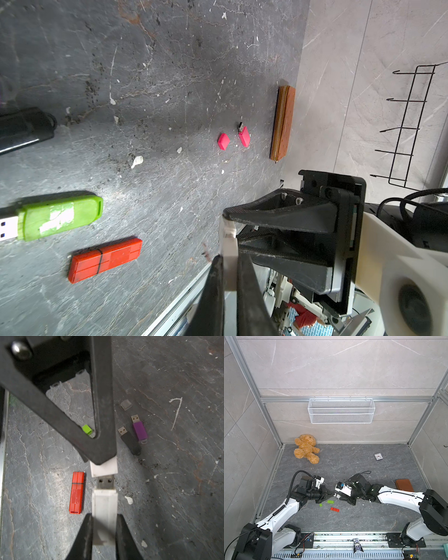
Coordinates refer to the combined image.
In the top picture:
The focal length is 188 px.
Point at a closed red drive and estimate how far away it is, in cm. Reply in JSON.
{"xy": [104, 258], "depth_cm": 15.0}
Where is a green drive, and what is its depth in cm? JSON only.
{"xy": [57, 217], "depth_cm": 11.6}
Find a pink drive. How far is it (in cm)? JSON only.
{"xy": [244, 135], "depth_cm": 34.4}
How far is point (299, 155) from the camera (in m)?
0.775
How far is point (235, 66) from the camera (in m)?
0.283
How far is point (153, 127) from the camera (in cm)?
17.6
